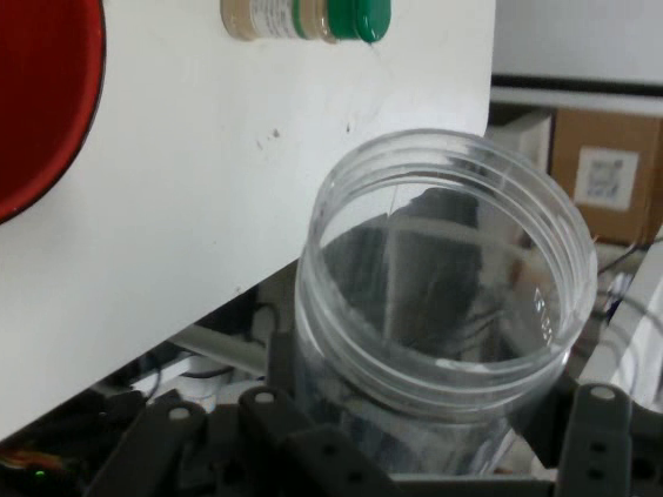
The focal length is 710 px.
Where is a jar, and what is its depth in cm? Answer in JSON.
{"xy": [329, 20], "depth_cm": 40.4}
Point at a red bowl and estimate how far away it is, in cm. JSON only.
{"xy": [19, 138], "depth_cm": 30.8}
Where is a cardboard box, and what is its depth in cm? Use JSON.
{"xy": [607, 165], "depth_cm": 122.9}
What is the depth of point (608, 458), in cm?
11.7
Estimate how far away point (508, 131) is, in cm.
117.1
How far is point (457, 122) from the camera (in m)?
0.757
